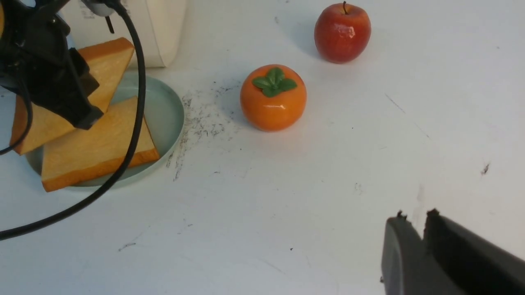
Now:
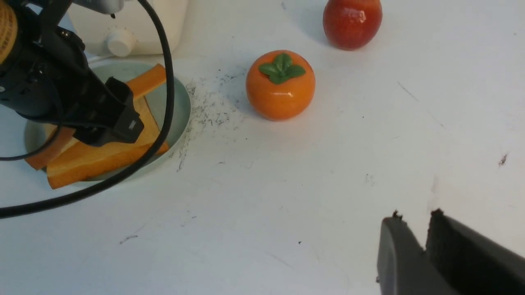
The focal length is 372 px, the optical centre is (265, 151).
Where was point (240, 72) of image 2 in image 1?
[235, 84]
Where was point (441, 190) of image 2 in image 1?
[426, 199]
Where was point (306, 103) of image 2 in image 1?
[298, 115]
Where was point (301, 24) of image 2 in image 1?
[293, 38]
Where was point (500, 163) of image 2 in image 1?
[482, 172]
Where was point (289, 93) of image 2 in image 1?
[282, 106]
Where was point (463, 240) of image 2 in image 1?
on the gripper
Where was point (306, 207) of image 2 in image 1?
[297, 215]
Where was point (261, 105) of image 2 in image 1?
[255, 117]
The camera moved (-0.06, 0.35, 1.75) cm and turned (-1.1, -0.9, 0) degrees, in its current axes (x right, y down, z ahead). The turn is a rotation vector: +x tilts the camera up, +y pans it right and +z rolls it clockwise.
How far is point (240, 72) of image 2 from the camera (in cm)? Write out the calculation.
Match in image 1: (235, 84)
Lens distortion: small
Without the rotation = (235, 84) rotated by (1.1, 0.9, 0) degrees = (241, 77)
Shift in y = 77 − 72 = 5 px, too small to triangulate
Estimated depth ≈ 52.3 cm
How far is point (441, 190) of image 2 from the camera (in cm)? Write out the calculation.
Match in image 1: (426, 199)
Lens distortion: small
Without the rotation = (426, 199) rotated by (1.1, 0.9, 0) degrees = (433, 192)
Shift in x = 433 − 441 = -8 px, too small to triangulate
Estimated depth ≈ 40.5 cm
